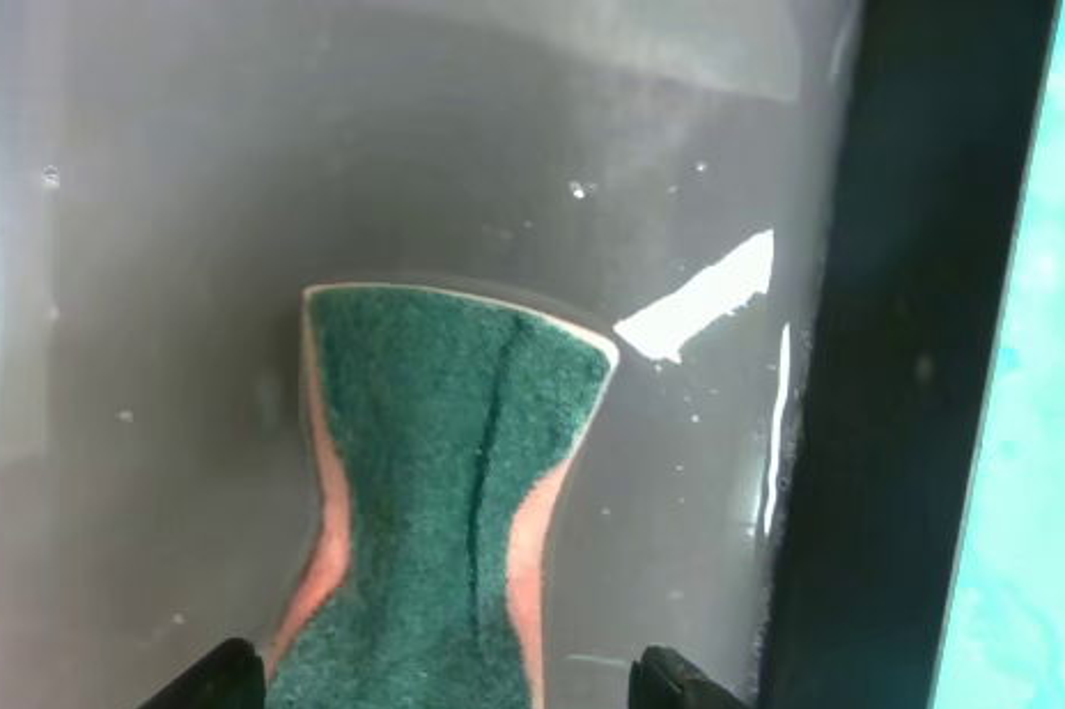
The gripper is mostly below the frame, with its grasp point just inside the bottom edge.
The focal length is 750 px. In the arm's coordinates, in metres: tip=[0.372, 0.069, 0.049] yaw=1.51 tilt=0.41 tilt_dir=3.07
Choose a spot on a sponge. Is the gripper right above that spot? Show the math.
Sponge: pixel (434, 528)
Spot straight below the gripper: (440, 646)
Offset right in the picture ≈ -0.001 m
Offset up in the picture ≈ 0.016 m
Picture right, in the arm's axes = (cos(yaw), sin(yaw)) = (cos(1.51), sin(1.51)) = (0.061, 0.998)
Picture up, in the arm's axes = (-sin(yaw), cos(yaw)) = (-0.998, 0.061)
Move = offset right × picture right + offset up × picture up = -0.001 × (0.061, 0.998) + 0.016 × (-0.998, 0.061) = (-0.016, 0.000) m
Target = tip + move = (0.372, 0.069) + (-0.016, 0.000) = (0.356, 0.069) m
Distance to move = √((-0.016)² + 0.000²) = 0.016 m
Lined up (within 0.02 m)? 0.016 < 0.02, so yes
